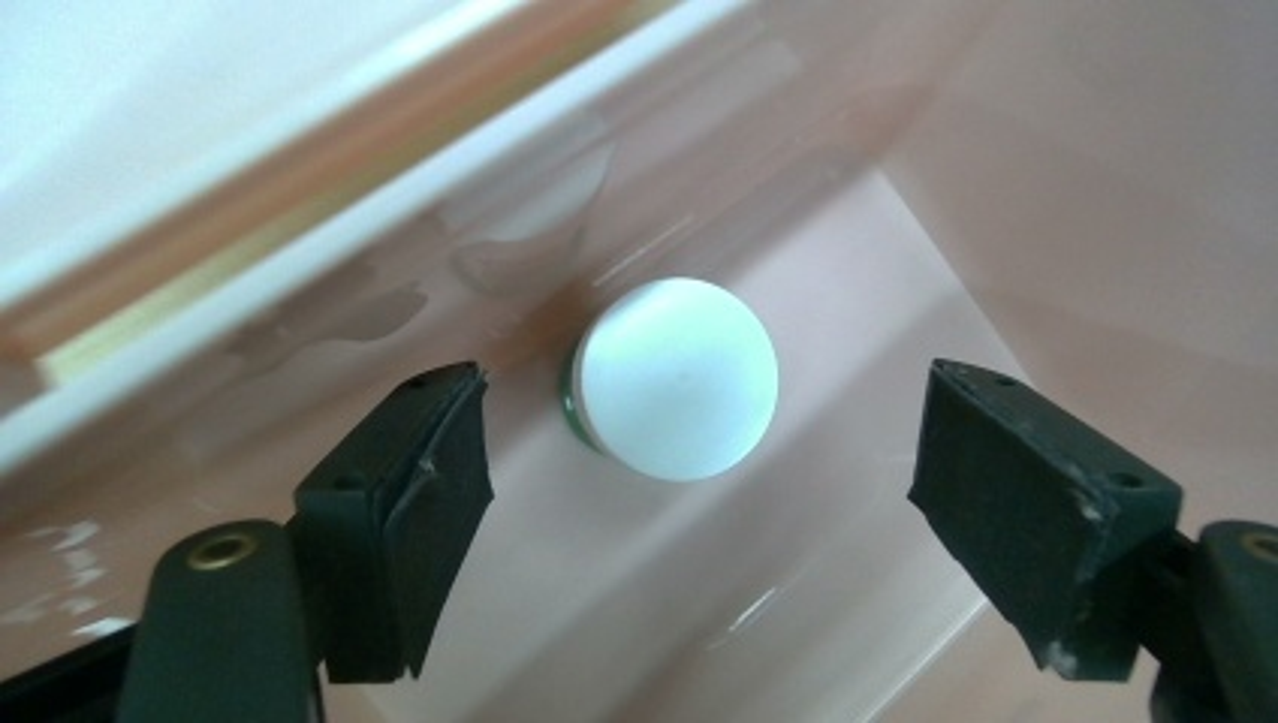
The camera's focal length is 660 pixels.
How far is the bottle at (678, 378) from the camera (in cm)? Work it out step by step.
Real size ≈ 4.0 cm
Edge pixels: (585, 332), (768, 423)
Size in pixels = √((768 - 585)² + (423 - 332)²) = 204 px
Depth = focal length · real size / size in pixels = 660 · 4.0 / 204 = 12.9 cm
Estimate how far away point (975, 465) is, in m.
0.09
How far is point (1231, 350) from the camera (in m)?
0.15
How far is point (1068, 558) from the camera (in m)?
0.07
